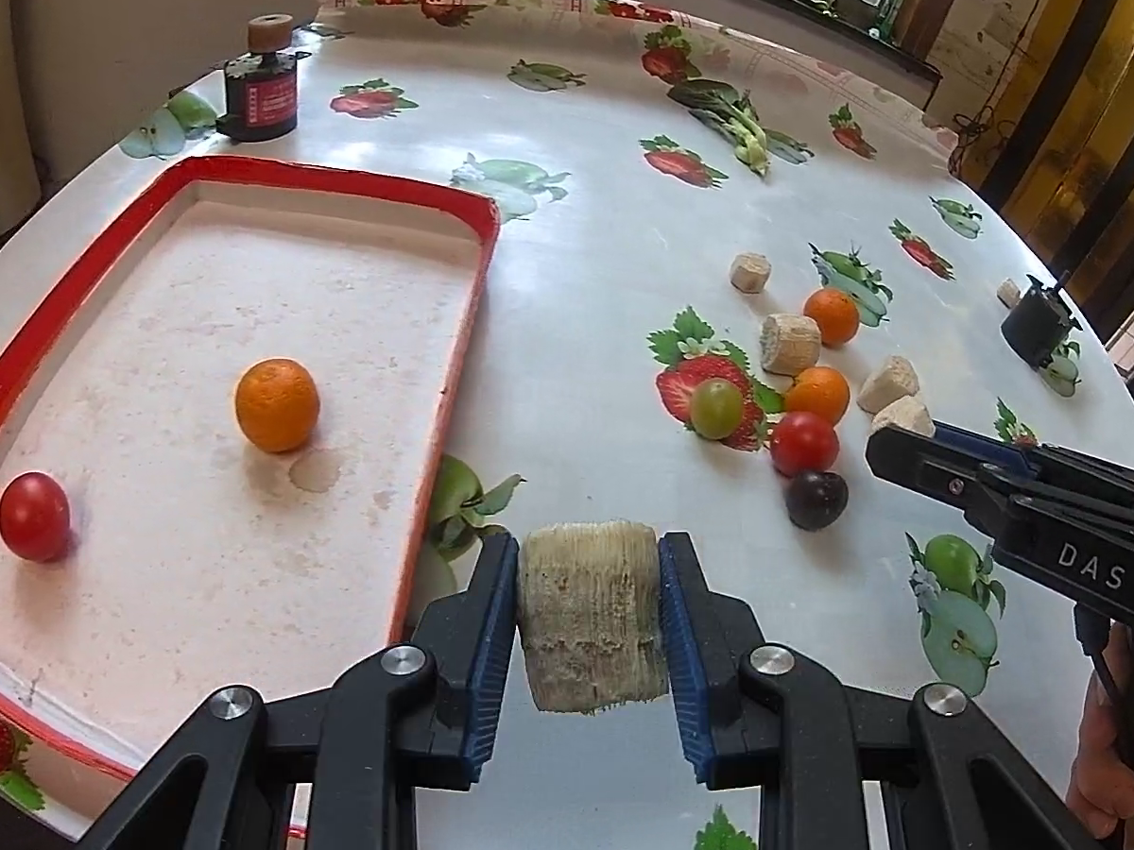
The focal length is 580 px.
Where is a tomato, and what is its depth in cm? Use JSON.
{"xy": [805, 442], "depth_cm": 24.8}
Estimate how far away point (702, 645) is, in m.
0.08
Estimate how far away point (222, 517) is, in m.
0.18
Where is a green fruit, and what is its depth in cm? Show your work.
Location: (716, 408)
Edges: (716, 378), (716, 439)
Apparent size = 439 − 378 = 61 px
Actual size ≈ 2.8 cm
Depth = focal length × actual size / apparent size = 580 × 2.8 / 61 = 26.6 cm
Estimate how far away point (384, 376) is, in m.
0.24
